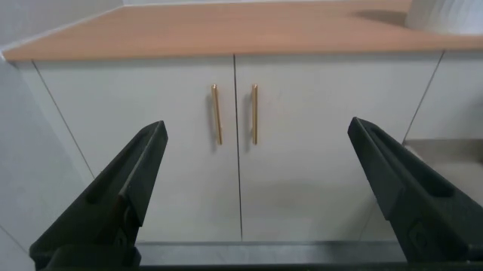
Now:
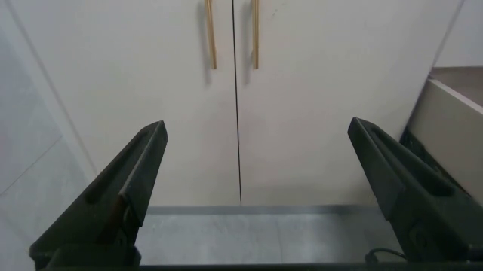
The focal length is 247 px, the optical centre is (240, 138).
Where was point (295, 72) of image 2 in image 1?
[288, 143]
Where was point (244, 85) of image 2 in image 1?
[245, 152]
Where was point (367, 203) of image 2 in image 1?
[354, 238]
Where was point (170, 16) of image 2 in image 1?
[183, 105]
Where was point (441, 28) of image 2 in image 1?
[411, 112]
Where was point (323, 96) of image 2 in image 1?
[313, 160]
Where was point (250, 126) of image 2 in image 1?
[250, 181]
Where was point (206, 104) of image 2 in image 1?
[212, 165]
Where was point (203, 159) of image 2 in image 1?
[208, 205]
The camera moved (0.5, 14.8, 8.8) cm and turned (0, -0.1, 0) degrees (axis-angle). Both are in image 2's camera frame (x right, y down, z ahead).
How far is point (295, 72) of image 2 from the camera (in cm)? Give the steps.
In image 1: (288, 143)
Lens distortion: small
Corrected for the turn = (288, 143) rotated by (0, 0.1, 0) degrees = (288, 143)
Shift in y = 143 - 72 = 71 px
Pixels from centre = 143 - 138 = 5 px
Depth = (focal length * move down - pixels from centre * move ahead) / shift = (247 * 14.8 - 5 * 8.8) / 71 = (3655.6 - 44) / 71 = 3611.6 / 71 = 50.9 cm
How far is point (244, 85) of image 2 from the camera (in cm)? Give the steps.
In image 1: (245, 152)
Lens distortion: small
Corrected for the turn = (245, 152) rotated by (0, 0.1, 0) degrees = (245, 152)
Shift in y = 152 - 85 = 67 px
Pixels from centre = 152 - 138 = 14 px
Depth = (focal length * move down - pixels from centre * move ahead) / shift = (247 * 14.8 - 14 * 8.8) / 67 = (3655.6 - 123.2) / 67 = 3532.4 / 67 = 52.7 cm
